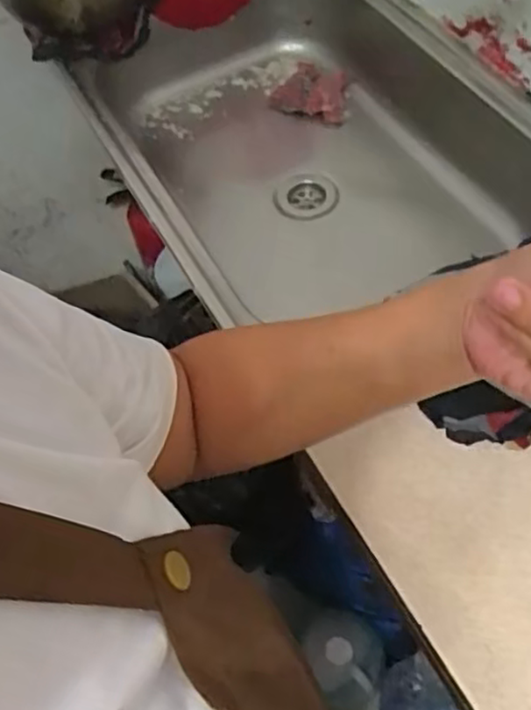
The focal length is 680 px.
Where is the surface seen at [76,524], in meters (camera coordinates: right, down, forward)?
(-0.065, 0.058, 0.238)

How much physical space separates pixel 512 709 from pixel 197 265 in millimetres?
416

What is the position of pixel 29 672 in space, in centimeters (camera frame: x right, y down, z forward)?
(-6.7, 9.0, 19.8)

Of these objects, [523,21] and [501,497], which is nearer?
[501,497]

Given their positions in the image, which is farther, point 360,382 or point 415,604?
point 415,604

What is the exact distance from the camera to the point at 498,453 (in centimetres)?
51.5

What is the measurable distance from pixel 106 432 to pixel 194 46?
2.466ft

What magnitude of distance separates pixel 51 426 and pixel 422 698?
2.940 feet

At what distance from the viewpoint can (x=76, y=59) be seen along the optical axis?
77.9cm

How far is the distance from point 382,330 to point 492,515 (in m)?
0.211

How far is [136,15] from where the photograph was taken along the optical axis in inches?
30.24

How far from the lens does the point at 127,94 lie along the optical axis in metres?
0.866

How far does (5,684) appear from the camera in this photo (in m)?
0.191

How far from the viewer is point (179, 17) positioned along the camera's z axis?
84.7 cm

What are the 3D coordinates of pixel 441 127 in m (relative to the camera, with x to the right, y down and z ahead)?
(0.224, -0.289, 0.860)

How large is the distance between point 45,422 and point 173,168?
70.5 centimetres

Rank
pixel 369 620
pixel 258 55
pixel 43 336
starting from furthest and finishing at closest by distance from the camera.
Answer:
1. pixel 369 620
2. pixel 258 55
3. pixel 43 336

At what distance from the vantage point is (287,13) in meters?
0.865

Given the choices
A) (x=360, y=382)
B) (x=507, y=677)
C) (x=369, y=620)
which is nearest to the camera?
(x=360, y=382)

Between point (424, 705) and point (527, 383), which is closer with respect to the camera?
point (527, 383)

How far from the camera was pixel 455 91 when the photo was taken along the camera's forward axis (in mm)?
788

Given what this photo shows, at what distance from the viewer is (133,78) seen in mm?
859

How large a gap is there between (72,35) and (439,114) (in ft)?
1.463
